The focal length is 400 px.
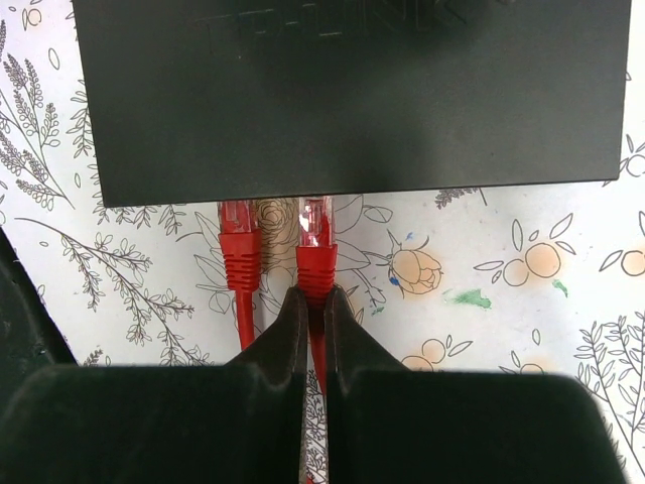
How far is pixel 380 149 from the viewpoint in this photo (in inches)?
4.55

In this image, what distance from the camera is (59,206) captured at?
16.5 cm

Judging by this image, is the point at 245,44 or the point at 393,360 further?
the point at 245,44

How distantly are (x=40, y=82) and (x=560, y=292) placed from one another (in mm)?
214

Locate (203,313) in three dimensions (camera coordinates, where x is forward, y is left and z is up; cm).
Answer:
(16.3, 4.9, -2.8)

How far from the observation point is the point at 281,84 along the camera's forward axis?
11.5 centimetres

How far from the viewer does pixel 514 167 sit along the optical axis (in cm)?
11.1

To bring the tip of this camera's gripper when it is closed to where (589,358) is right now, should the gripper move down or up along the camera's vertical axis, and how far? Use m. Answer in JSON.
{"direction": "down", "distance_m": 0.021}

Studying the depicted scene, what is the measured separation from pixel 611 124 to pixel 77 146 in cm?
18.5

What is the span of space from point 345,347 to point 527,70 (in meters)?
0.09

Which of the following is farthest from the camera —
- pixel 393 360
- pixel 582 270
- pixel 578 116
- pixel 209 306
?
pixel 209 306

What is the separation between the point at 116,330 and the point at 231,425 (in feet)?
0.54

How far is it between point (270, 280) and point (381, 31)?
3.71 inches

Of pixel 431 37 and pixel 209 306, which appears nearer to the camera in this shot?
pixel 431 37

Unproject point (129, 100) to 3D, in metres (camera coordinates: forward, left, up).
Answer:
(0.124, 0.061, 0.046)

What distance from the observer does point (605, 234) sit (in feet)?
0.44

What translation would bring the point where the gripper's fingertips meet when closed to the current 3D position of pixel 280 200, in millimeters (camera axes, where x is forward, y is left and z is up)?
(0, 14, 37)

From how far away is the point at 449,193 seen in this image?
139 millimetres

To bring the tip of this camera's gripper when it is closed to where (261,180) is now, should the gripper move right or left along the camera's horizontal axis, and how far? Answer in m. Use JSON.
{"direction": "left", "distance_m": 0.018}

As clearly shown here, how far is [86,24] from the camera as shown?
0.402 feet

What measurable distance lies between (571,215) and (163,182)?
13.7 centimetres

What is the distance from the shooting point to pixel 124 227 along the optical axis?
0.16 meters

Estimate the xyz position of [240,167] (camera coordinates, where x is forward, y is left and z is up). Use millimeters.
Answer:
(122, 26, 24)

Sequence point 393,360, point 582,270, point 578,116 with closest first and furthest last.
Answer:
point 393,360
point 578,116
point 582,270

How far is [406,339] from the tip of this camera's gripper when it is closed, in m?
0.04

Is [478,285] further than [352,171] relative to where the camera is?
Yes

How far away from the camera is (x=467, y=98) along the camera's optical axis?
11.0 cm
